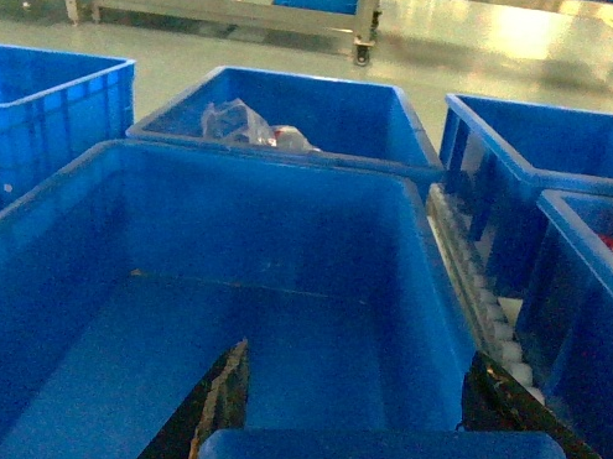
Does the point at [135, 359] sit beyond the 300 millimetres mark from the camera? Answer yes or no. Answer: Yes
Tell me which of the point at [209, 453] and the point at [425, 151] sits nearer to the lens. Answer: The point at [209, 453]
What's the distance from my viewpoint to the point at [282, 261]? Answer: Approx. 567 millimetres
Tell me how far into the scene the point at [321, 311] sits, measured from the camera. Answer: Approx. 553 millimetres
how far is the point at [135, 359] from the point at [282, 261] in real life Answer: Approx. 189 millimetres
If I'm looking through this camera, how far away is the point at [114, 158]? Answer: Approx. 518 millimetres
